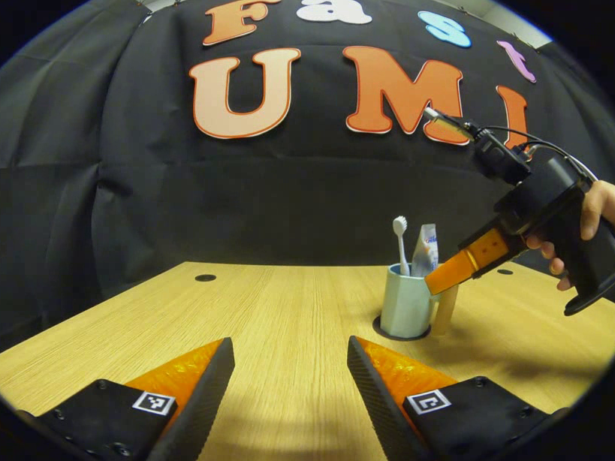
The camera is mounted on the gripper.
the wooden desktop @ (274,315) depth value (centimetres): 39.5
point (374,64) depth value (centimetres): 50.3
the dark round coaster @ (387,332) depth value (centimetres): 32.8
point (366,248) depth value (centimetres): 65.1
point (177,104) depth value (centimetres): 53.6
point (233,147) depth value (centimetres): 57.1
